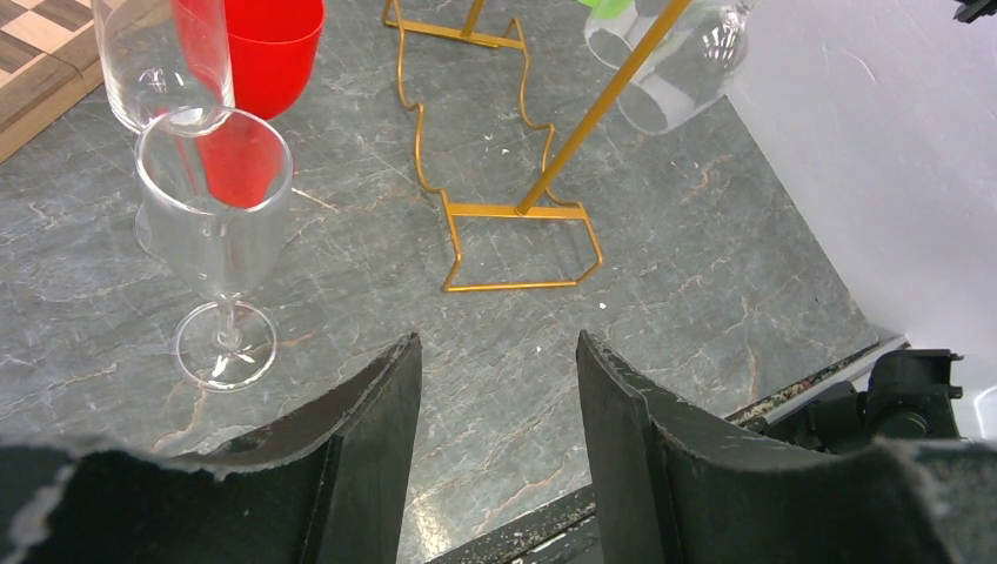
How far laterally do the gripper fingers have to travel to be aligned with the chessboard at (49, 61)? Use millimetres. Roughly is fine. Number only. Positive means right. -331
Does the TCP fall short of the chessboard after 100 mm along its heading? yes
